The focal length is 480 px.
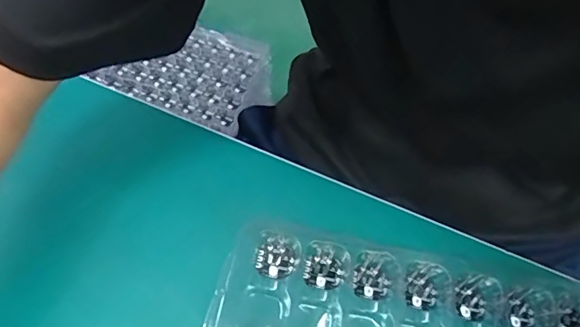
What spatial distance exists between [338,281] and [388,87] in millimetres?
134

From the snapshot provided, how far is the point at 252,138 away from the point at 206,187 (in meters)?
0.163

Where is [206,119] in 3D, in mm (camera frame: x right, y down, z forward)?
(-130, -68, 740)

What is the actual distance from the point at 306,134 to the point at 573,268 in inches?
11.59

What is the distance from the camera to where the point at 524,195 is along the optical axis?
0.421m

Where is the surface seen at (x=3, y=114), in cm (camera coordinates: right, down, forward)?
(-14.7, -2.5, 24.4)

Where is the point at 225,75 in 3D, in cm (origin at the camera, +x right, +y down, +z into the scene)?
(-10.4, -14.2, 77.0)

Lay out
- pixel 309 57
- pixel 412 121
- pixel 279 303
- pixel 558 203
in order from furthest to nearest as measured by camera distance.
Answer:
pixel 309 57 > pixel 558 203 > pixel 412 121 > pixel 279 303

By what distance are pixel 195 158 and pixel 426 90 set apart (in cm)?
18.0

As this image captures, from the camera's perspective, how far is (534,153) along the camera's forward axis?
302mm

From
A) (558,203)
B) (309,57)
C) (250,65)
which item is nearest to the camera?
(558,203)

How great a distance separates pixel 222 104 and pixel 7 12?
1.776 ft

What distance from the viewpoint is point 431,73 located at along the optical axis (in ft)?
0.907

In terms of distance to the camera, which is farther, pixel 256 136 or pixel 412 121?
pixel 256 136

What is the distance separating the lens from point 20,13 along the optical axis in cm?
21.3

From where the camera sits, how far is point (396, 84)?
0.314m

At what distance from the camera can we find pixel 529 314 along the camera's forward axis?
303 mm

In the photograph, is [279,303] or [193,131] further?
[193,131]

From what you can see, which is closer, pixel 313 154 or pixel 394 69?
pixel 394 69

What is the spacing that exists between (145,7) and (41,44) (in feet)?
0.176

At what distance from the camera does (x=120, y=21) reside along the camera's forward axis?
23.9cm

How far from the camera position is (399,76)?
0.995 feet

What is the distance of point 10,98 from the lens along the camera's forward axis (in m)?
0.243
